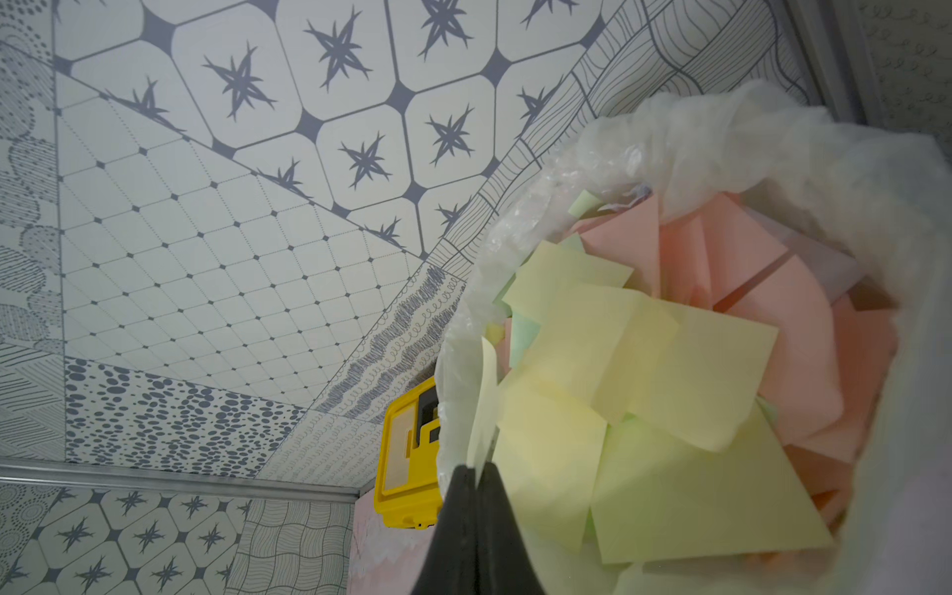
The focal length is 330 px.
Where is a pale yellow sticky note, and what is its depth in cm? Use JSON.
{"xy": [695, 399], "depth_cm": 13.3}
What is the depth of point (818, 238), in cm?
13.6
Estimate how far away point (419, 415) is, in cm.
46.8
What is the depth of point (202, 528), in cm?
75.4
